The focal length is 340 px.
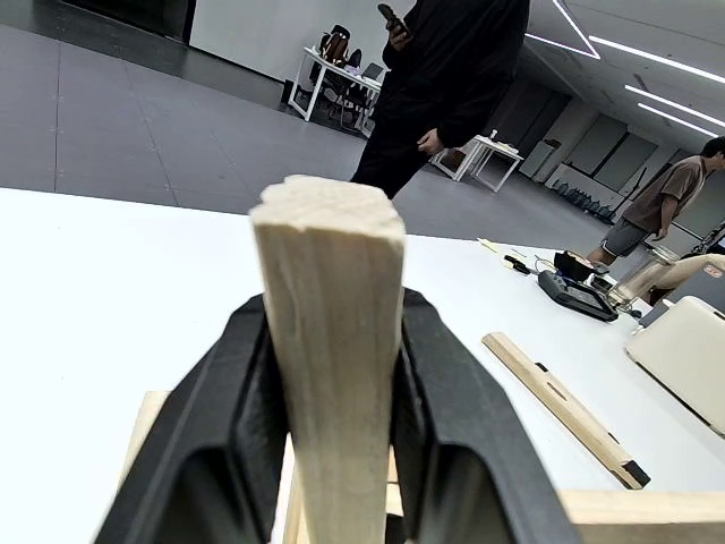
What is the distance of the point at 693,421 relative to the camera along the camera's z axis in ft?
2.087

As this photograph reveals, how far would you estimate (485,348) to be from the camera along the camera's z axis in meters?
0.526

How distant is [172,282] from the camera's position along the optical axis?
356 millimetres

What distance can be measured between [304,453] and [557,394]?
49.8 centimetres

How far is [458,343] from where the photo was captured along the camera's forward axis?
0.067 m

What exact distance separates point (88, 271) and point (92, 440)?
0.563 feet

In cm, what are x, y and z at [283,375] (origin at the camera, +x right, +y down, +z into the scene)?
(-1.5, 1.8, 6.8)

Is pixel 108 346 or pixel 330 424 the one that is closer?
pixel 330 424

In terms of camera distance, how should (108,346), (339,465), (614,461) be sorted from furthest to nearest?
(614,461)
(108,346)
(339,465)

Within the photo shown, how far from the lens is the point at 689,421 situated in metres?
0.626

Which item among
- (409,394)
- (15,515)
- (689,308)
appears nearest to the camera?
(409,394)

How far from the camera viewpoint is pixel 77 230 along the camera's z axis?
354 millimetres

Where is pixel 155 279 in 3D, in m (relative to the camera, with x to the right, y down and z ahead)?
(-0.205, -0.005, 0.351)

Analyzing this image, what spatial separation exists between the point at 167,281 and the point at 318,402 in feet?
1.117

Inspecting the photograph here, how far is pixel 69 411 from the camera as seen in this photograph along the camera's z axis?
229mm

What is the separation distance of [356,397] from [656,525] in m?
0.158

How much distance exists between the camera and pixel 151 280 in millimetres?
346

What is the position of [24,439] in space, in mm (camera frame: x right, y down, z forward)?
(-203, 95, 206)

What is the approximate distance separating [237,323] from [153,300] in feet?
1.015

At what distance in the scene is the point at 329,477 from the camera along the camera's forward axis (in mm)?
84

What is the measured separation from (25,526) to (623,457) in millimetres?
565

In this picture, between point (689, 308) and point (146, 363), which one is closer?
point (146, 363)

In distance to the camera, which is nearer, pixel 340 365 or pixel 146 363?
pixel 340 365
